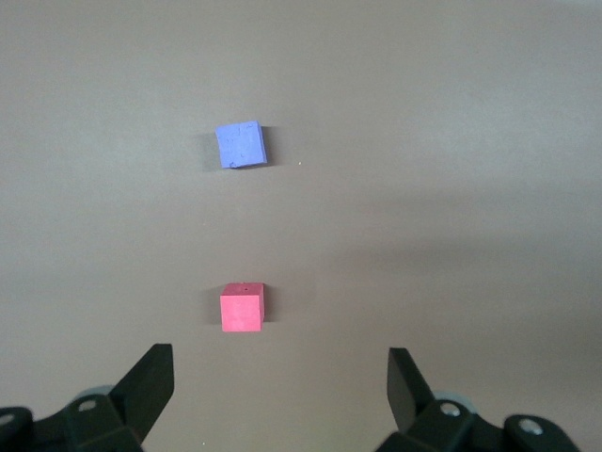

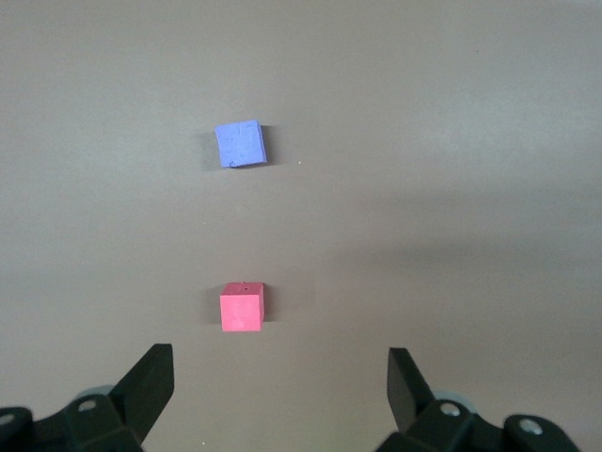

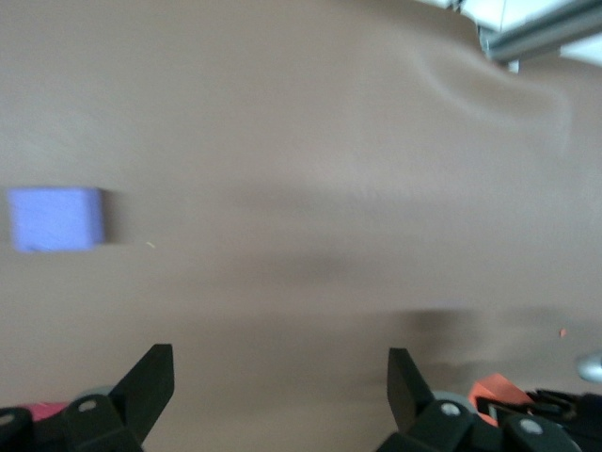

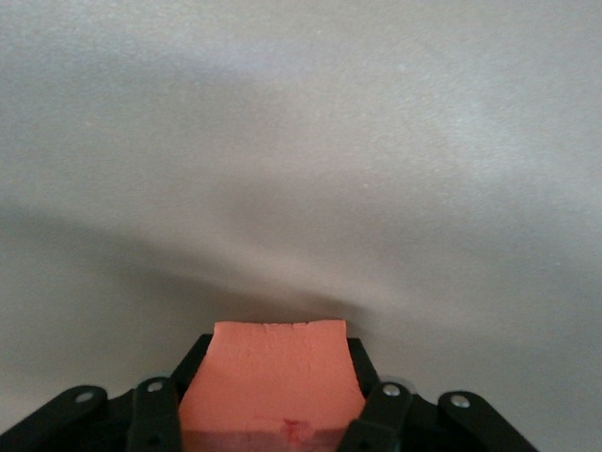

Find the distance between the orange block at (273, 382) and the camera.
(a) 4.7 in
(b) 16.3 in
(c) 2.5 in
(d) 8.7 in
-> a
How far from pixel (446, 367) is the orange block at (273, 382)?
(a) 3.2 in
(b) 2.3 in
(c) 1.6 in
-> a
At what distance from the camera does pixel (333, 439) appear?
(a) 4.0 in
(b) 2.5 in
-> a
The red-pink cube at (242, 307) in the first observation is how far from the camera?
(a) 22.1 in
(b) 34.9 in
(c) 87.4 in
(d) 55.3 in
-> a
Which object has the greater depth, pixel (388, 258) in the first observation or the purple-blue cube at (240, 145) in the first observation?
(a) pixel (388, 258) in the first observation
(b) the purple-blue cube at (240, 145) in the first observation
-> a
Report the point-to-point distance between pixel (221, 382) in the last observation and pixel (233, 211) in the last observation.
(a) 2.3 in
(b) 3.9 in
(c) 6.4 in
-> a
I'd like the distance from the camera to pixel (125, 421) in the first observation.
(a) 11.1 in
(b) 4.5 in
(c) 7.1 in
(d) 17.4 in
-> b
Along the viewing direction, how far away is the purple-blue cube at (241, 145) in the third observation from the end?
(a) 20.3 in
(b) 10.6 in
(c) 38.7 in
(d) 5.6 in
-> a
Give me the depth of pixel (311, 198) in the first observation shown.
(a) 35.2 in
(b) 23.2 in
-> b
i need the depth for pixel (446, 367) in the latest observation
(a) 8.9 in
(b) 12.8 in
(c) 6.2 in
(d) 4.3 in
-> c
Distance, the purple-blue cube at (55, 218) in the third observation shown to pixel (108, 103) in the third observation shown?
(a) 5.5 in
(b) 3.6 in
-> a
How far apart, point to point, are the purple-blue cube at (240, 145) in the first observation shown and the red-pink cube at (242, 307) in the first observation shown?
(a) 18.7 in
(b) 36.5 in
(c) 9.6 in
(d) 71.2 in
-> c
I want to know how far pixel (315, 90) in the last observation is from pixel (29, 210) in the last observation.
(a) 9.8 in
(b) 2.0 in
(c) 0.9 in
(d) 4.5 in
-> d
